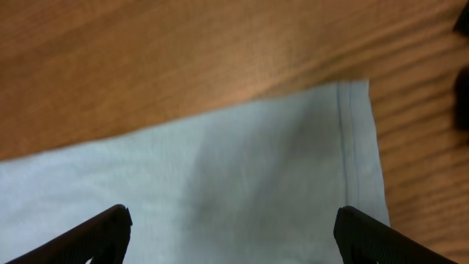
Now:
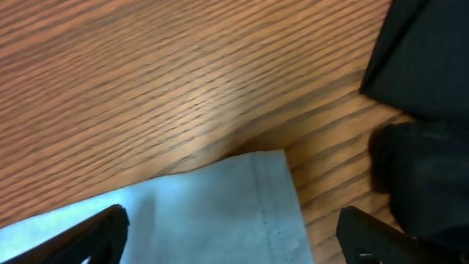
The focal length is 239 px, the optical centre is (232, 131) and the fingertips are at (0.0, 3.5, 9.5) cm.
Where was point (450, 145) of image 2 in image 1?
out of view
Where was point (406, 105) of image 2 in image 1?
out of view
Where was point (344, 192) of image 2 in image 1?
[422, 126]
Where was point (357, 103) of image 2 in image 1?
[449, 40]
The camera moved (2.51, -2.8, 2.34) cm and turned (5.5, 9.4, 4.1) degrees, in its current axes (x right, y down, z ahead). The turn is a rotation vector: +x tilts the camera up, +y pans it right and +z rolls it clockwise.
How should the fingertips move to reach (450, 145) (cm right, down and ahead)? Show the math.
Same point in image 1: out of view, so can't triangulate
Depth ≈ 9.3 cm
Right of the camera = (x - centre x) · depth / focal length = (450 - 232) · 9.3 / 239 = 8.5 cm
Down from the camera = (y - centre y) · depth / focal length = (145 - 131) · 9.3 / 239 = 0.5 cm
From the fingertips = (right, down, depth) - fingertips = (8.5, 0.5, 9.3) - (0.0, 3.5, 9.5) = (8.5, -3.0, -0.2) cm
Between the fingers? no
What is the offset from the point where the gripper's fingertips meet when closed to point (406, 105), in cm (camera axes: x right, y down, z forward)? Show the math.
Same point in image 1: out of view, so can't triangulate
Depth ≈ 11.5 cm
Right of the camera = (x - centre x) · depth / focal length = (406 - 232) · 11.5 / 239 = 8.4 cm
Down from the camera = (y - centre y) · depth / focal length = (105 - 131) · 11.5 / 239 = -1.3 cm
From the fingertips = (right, down, depth) - fingertips = (8.4, -1.3, 11.5) - (0.0, 3.5, 9.5) = (8.4, -4.8, 2.0) cm
Between the fingers? no
